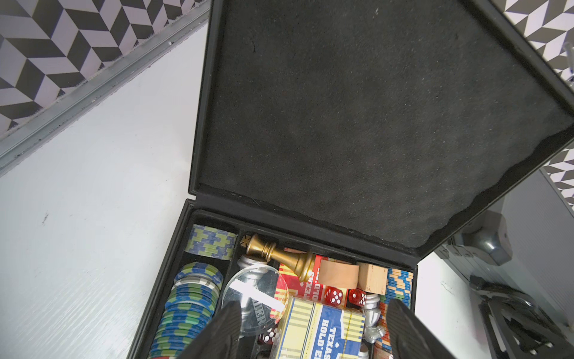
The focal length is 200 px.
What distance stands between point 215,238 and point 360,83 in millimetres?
183

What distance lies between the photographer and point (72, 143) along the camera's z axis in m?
0.225

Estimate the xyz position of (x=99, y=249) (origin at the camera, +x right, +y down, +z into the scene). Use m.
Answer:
(-0.200, 0.064, 0.206)

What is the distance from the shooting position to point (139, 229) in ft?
0.725

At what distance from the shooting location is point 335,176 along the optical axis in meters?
0.201

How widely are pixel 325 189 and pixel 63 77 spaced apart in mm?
322

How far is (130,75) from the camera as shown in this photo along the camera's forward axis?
0.896 ft

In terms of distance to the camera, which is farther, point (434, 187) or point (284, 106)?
point (434, 187)

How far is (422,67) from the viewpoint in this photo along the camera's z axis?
0.142 meters

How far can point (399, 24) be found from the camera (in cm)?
12.6

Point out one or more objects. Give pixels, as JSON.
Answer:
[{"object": "clear disc", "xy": [258, 292]}]

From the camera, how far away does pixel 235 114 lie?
15.6 centimetres

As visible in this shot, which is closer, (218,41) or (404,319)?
(404,319)

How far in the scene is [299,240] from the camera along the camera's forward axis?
22.9cm

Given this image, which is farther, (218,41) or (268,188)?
(268,188)

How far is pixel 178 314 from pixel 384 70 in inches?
9.77

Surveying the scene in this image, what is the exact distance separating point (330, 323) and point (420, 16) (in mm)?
267

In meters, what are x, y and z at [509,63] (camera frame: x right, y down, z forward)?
(0.154, -0.080, 0.143)
